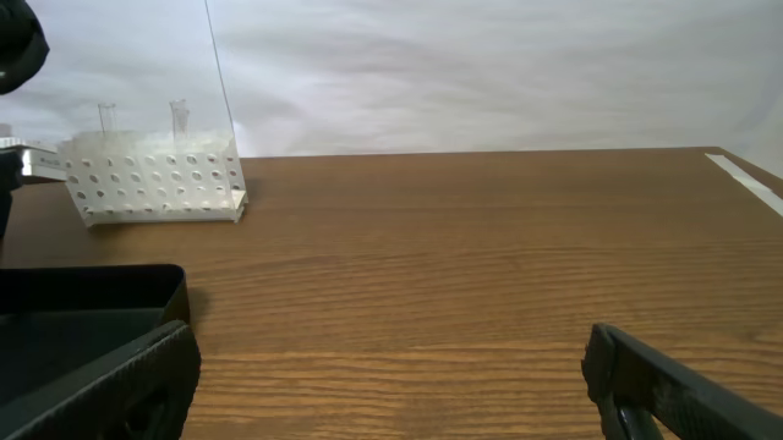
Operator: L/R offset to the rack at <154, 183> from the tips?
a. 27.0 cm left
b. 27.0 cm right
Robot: a
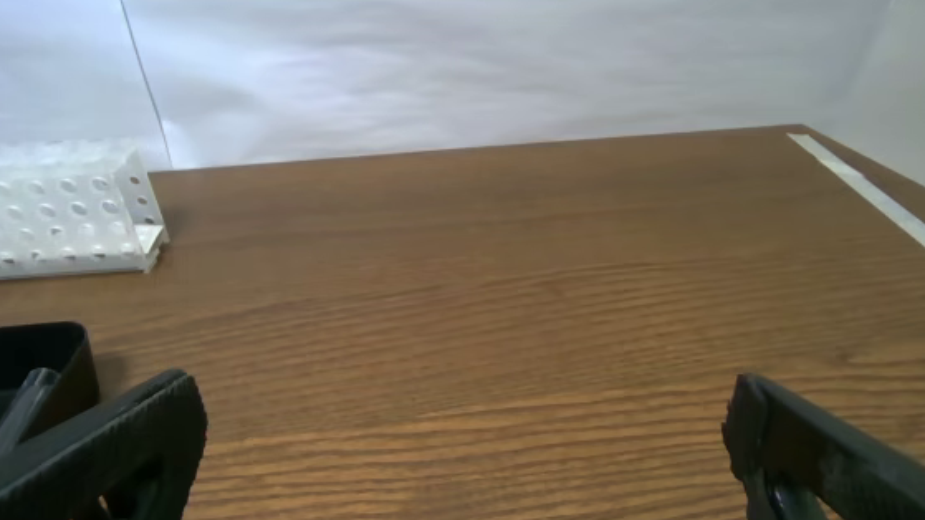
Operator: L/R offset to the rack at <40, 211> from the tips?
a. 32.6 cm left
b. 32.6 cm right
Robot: a
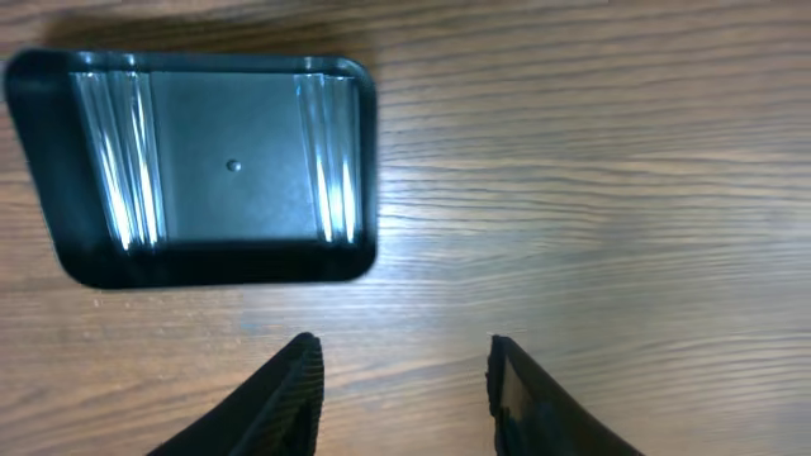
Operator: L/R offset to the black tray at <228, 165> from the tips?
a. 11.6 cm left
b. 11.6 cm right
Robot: a
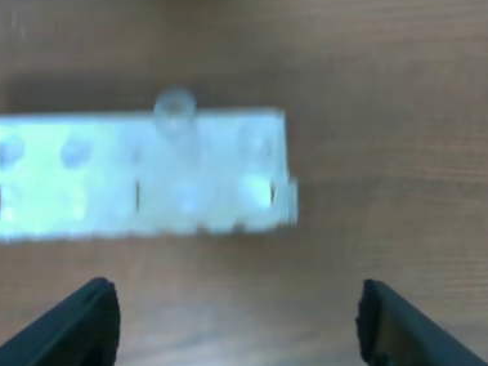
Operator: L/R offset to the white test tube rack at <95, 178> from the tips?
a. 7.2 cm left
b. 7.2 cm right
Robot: a
